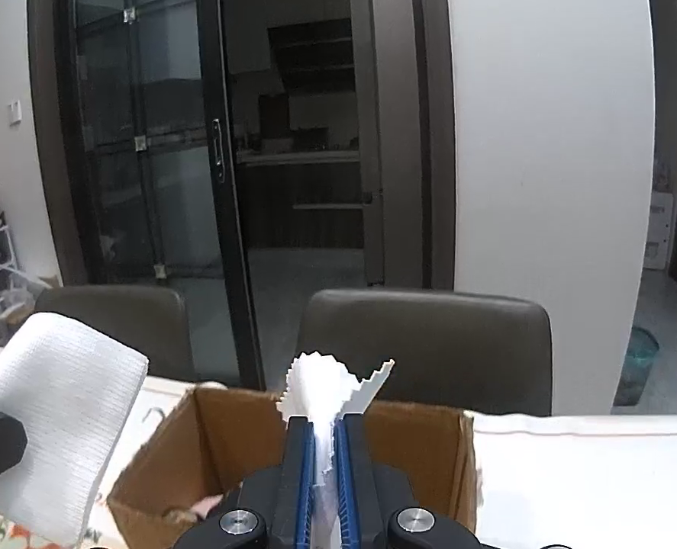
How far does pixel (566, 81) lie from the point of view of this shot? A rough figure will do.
1.1m
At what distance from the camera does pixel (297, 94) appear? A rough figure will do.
3.4m
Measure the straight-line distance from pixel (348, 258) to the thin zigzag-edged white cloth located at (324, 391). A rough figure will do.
3.2m
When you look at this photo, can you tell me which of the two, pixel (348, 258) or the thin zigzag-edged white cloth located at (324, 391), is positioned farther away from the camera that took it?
Pixel (348, 258)
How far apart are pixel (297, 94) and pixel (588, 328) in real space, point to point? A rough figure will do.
2.9m
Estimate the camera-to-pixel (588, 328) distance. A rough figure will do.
1.3m
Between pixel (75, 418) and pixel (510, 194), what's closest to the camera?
Pixel (75, 418)
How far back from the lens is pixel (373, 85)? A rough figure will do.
1.4m
